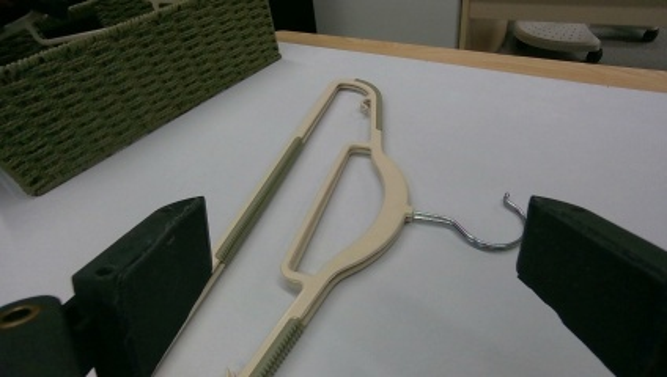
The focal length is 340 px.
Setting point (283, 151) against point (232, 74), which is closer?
point (283, 151)

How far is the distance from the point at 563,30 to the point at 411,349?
193.0 cm

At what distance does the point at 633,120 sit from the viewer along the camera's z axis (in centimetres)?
29.7

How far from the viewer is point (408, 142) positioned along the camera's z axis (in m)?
0.326

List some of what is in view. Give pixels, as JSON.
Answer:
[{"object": "silver wire hook", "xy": [469, 236]}]

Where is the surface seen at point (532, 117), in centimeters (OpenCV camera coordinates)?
(19.0, -6.8, 32.4)

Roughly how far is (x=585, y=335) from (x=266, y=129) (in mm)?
352

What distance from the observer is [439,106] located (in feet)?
1.195

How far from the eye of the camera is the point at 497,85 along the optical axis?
1.238ft

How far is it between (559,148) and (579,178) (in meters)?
0.038

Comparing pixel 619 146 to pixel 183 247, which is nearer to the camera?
pixel 183 247

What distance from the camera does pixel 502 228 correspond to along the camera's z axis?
0.773 feet

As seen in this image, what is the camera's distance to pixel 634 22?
3.542 ft

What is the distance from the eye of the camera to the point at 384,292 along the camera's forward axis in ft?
0.702

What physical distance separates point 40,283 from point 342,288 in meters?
0.238

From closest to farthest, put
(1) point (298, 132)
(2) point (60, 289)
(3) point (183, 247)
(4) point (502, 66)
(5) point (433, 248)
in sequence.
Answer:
1. (3) point (183, 247)
2. (5) point (433, 248)
3. (2) point (60, 289)
4. (1) point (298, 132)
5. (4) point (502, 66)

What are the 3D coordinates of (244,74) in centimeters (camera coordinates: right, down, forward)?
(-12.9, -16.7, 50.0)

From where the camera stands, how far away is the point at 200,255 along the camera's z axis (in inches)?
3.32
